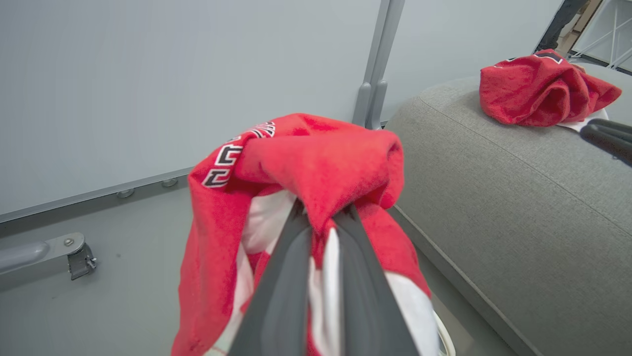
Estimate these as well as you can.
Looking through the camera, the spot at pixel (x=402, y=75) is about 31 in away.
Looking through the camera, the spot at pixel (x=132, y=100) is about 19 in away.
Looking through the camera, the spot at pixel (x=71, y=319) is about 17 in away.
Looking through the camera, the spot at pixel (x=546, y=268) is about 12 in away.
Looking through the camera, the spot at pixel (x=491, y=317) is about 17 in away.
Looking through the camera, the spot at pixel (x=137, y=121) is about 20 in away.
